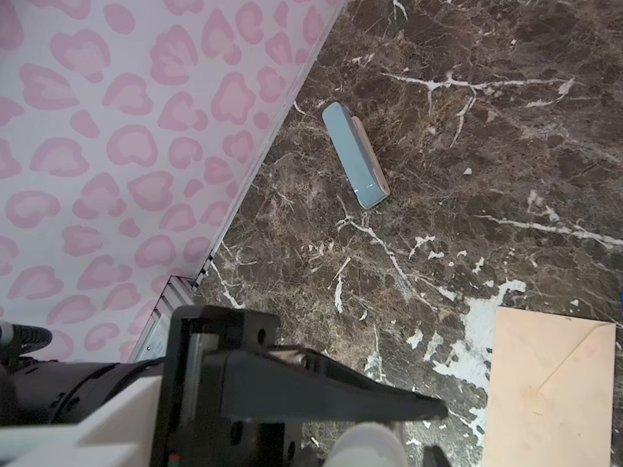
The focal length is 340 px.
**How far does the envelope at pixel [555, 408] lie from the point of view of this shot?**
Around 30.0 cm.

**The grey-blue block at pixel [355, 160] is how far from the camera?**
It's roughly 46.6 cm from the lens.

**Estimate how far the envelope at pixel [555, 408] lies from the grey-blue block at pixel [355, 160] in the physical scene.**
Approximately 35.3 cm.

**Distance of the surface at [397, 244] from the lens?**
The camera is 45.6 cm from the surface at [397, 244].

**what depth is the surface at [30, 234] at**
It's roughly 58.7 cm from the lens.

